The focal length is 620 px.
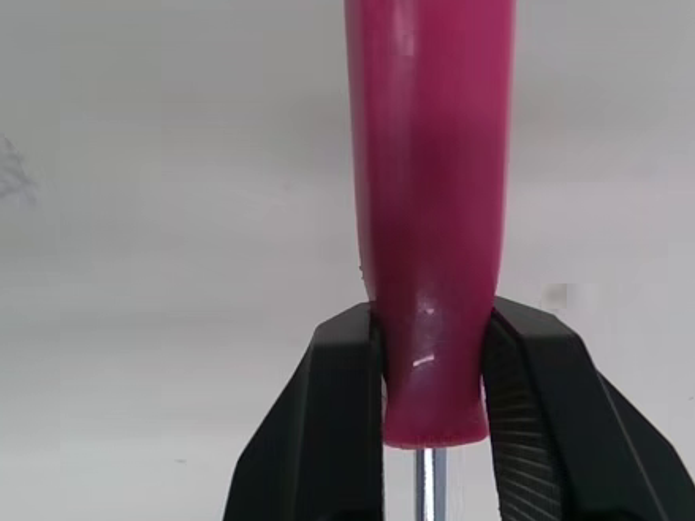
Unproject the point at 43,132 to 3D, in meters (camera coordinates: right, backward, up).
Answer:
(-0.082, -0.171, 0.035)

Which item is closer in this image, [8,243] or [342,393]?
[342,393]

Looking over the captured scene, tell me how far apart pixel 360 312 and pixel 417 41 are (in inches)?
1.50

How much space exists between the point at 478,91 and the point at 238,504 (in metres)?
0.06

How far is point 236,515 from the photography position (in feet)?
0.20

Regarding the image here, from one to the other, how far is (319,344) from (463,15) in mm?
44

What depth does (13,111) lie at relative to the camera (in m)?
0.17

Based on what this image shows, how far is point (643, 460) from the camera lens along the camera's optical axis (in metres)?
0.06

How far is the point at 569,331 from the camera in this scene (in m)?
0.08

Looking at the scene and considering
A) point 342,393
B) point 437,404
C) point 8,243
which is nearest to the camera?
point 342,393

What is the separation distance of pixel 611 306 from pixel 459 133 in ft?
0.53

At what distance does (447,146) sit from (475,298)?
22mm

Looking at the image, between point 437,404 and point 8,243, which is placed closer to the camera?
point 437,404

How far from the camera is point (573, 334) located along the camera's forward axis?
0.254ft

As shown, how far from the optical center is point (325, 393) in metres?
0.07

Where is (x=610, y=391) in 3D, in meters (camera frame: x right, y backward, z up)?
(0.030, -0.070, -0.015)

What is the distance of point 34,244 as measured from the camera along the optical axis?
7.38 inches

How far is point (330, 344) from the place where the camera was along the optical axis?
0.259 ft

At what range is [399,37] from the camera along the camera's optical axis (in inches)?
2.99

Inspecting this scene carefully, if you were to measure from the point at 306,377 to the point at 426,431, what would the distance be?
0.087ft

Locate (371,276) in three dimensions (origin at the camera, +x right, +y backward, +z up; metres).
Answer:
(0.003, -0.090, -0.002)

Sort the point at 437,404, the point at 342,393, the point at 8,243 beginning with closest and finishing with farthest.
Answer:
the point at 342,393 → the point at 437,404 → the point at 8,243
